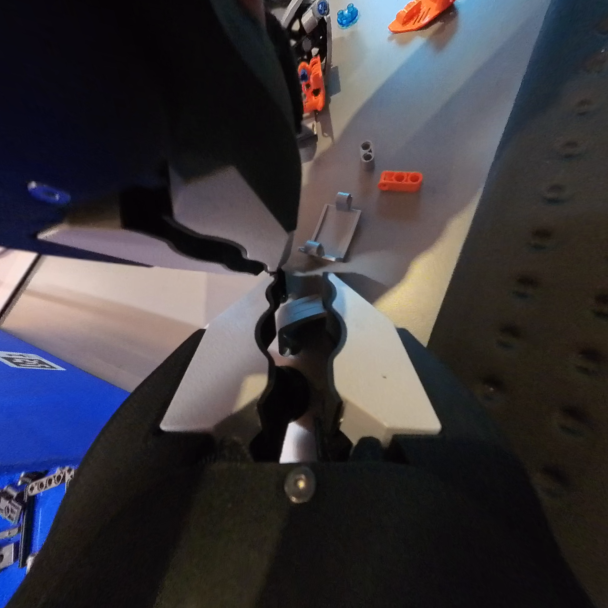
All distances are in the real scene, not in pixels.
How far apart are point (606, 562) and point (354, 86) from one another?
25.9 cm

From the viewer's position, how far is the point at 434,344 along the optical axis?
0.396 feet

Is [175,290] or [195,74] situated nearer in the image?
[195,74]

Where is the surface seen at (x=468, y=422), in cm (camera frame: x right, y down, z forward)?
(4.0, 2.9, 6.4)

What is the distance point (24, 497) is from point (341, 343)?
0.836 feet

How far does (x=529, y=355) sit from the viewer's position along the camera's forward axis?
0.324ft

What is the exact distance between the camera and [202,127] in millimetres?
45

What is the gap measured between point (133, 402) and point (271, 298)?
6.3cm

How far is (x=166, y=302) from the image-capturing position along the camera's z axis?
190 mm

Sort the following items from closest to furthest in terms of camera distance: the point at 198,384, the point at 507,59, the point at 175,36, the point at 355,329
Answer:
the point at 175,36
the point at 198,384
the point at 355,329
the point at 507,59

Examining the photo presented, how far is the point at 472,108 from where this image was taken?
151mm

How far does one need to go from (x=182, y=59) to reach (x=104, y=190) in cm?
3.0

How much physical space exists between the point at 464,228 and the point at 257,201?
0.12m

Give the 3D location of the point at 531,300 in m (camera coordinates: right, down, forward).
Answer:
(0.089, -0.002, 0.103)

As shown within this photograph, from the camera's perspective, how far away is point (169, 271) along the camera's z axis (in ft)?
0.64

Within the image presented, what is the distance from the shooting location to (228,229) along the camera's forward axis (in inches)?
3.21

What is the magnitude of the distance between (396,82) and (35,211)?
0.683 feet

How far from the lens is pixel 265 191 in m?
0.07

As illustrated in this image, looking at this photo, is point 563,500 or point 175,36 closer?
point 175,36

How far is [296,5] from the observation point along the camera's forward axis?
0.15 meters

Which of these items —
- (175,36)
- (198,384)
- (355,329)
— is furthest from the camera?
(355,329)

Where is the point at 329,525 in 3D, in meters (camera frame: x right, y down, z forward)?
(0.004, 0.038, 0.044)
